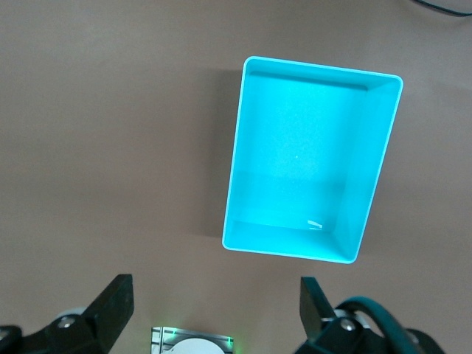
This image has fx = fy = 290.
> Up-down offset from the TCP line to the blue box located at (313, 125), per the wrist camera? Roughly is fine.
Looks like 115 mm up.
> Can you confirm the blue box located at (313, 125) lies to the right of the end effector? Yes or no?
yes
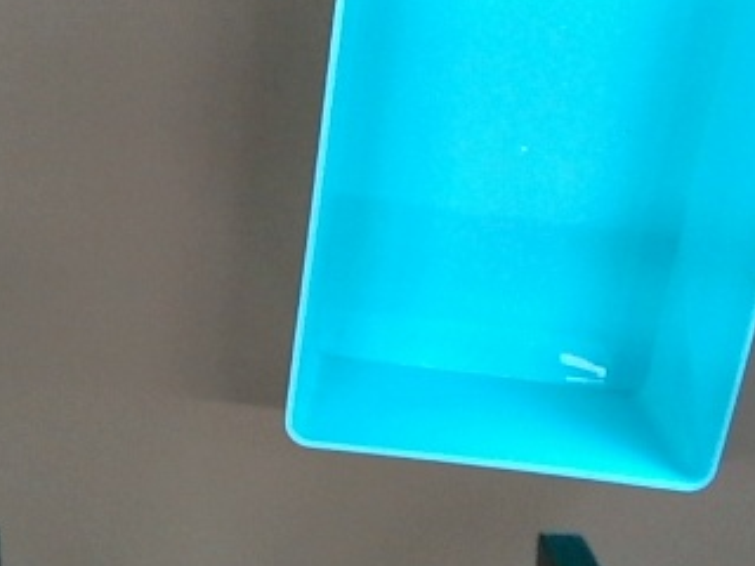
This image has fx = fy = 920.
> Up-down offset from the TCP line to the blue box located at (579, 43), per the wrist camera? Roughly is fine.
Looks like 119 mm up.
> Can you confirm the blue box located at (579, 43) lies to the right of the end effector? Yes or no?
yes
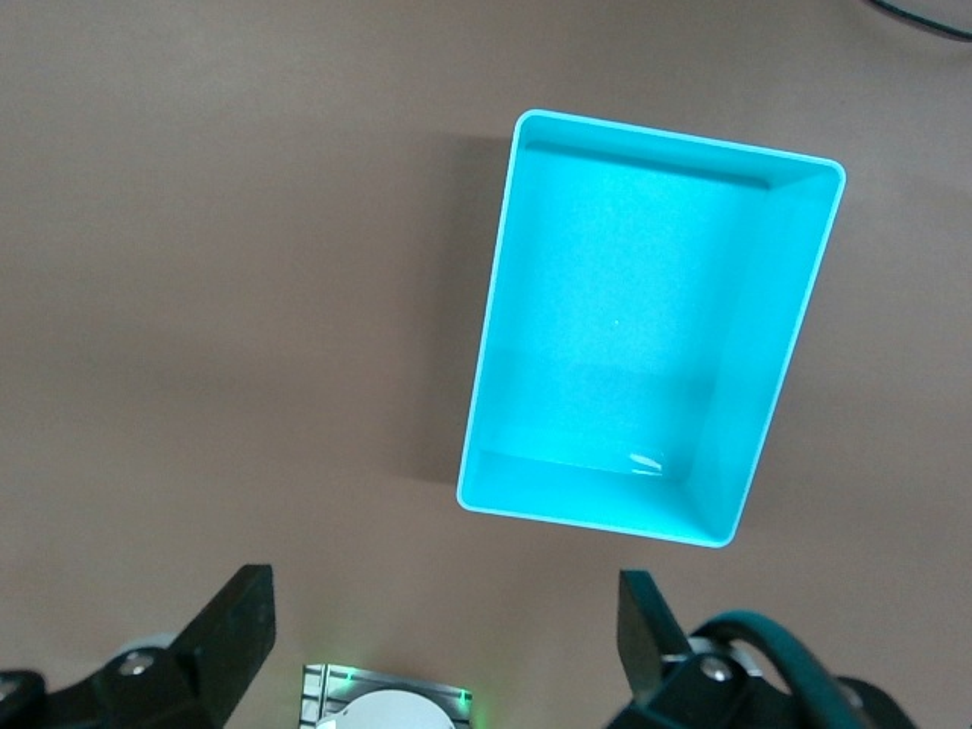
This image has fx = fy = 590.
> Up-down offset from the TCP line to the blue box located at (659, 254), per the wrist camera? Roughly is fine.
Looks like 118 mm up.
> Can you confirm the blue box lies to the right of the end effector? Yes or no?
yes
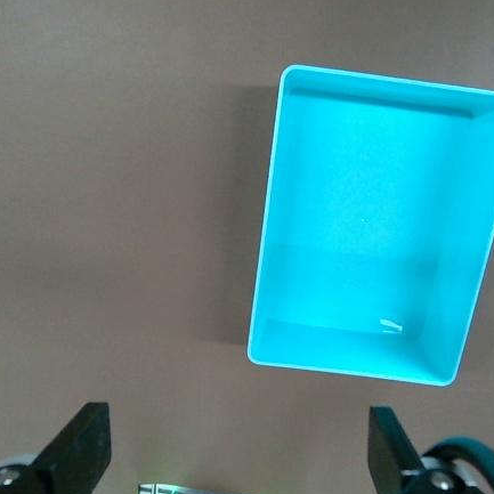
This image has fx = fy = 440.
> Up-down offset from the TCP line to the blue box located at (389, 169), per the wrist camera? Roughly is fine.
Looks like 119 mm up.
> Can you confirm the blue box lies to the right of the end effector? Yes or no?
yes
